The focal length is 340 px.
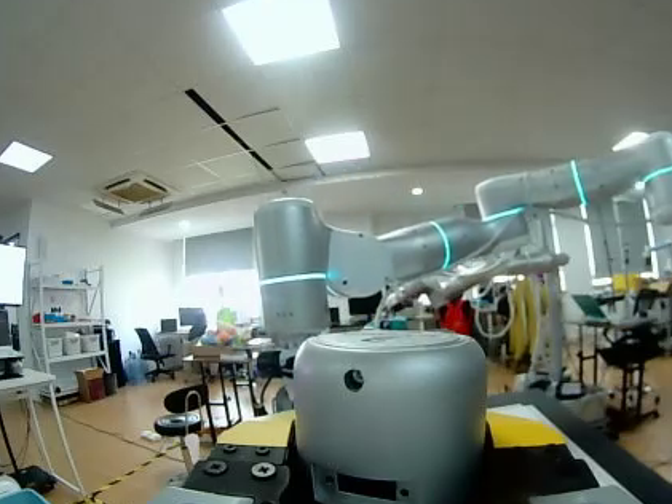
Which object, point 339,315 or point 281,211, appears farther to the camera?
point 339,315

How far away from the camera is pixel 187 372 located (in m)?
4.750

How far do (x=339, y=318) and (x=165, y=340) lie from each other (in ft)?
9.439

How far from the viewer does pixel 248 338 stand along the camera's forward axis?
2524 mm

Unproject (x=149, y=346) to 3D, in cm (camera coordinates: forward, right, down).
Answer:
(447.3, -292.1, 136.8)

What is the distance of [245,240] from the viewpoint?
5.299 metres

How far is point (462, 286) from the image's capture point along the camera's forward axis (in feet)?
5.311

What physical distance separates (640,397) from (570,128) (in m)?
2.756

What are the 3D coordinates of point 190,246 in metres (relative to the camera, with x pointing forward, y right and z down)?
(5.448, -2.514, -0.119)

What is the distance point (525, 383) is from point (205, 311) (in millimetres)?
4749

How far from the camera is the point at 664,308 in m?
2.871

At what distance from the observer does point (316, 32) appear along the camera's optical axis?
172.8 cm

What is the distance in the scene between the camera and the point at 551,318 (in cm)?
196.9

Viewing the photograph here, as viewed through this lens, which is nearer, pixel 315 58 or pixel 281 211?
pixel 281 211

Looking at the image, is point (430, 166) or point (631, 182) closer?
point (631, 182)

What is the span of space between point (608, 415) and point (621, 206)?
3.369 m

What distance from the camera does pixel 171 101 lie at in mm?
2256
